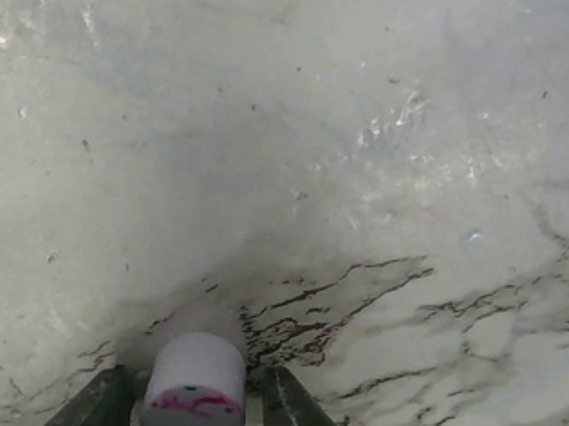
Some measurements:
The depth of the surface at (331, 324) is 146 millimeters.
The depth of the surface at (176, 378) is 130 millimeters.
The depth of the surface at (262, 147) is 135 millimeters.
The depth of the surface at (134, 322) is 144 millimeters.
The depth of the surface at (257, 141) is 135 millimeters.
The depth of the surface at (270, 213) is 139 millimeters.
